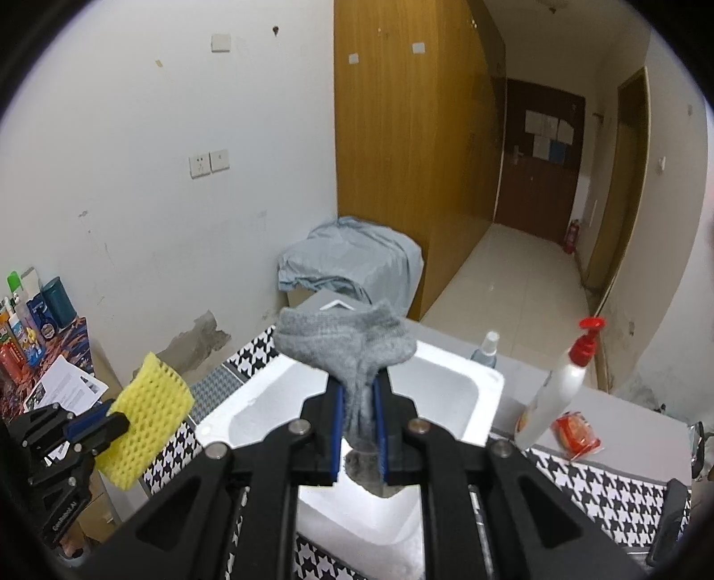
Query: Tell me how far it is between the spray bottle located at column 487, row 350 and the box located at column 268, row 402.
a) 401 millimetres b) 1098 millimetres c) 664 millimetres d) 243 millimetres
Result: d
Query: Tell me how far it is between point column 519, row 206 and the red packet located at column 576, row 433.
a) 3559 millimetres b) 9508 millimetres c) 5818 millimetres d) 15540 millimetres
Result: a
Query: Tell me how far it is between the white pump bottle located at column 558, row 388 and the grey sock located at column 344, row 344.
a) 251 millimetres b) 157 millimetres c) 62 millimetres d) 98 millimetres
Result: a
